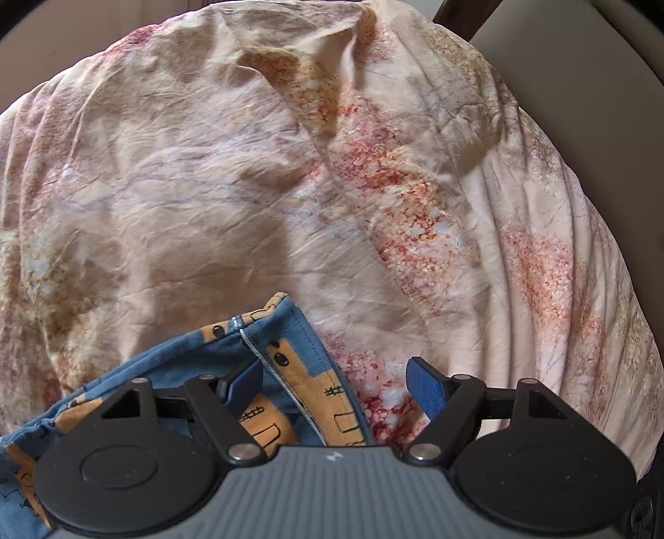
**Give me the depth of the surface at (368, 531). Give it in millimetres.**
36 mm.

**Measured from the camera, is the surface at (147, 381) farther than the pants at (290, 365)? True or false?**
False.

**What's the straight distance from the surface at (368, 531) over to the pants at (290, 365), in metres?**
0.135 m.

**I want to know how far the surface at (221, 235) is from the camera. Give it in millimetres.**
174 mm.

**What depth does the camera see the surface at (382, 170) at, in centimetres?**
24.5 cm.

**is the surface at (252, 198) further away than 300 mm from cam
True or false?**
False.

